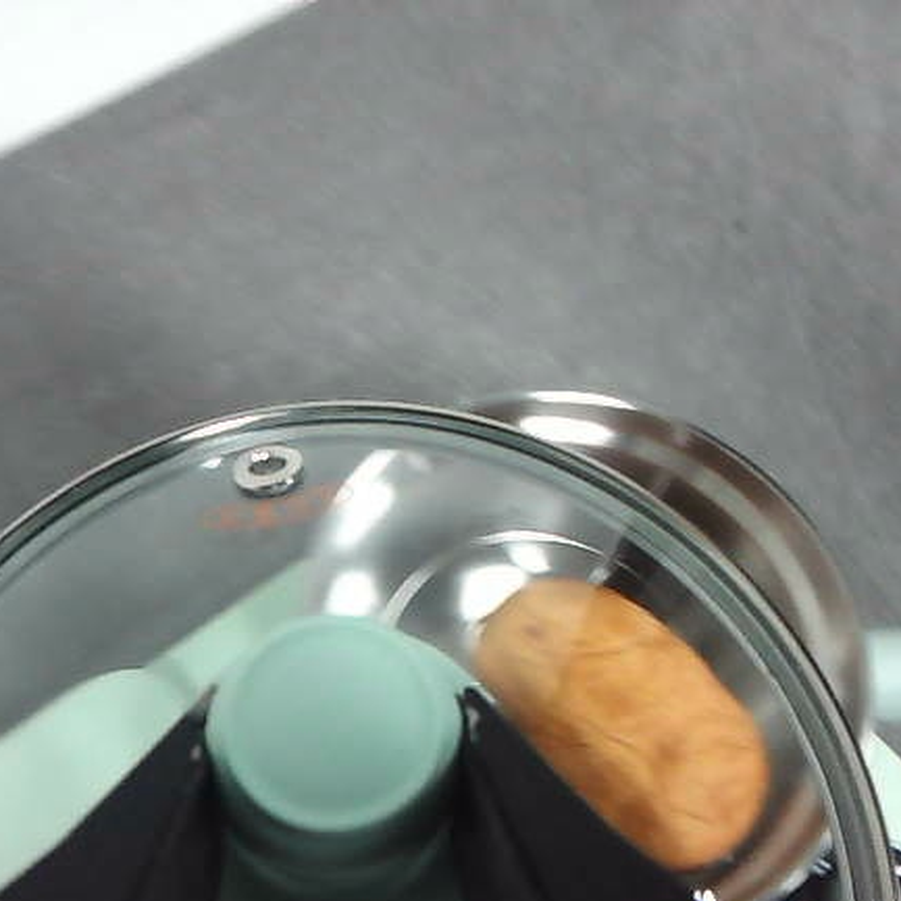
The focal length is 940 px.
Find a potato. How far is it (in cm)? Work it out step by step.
Location: (627, 718)
Opposite edges: (510, 597), (747, 833)
Size in pixels = sqrt((747 - 510)^2 + (833 - 597)^2) = 334 px
Real size ≈ 5.4 cm
Depth = focal length * real size / size in pixels = 940 * 5.4 / 334 = 15.2 cm
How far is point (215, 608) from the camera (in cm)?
18.1
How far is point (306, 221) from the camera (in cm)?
50.2
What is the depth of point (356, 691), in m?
0.110
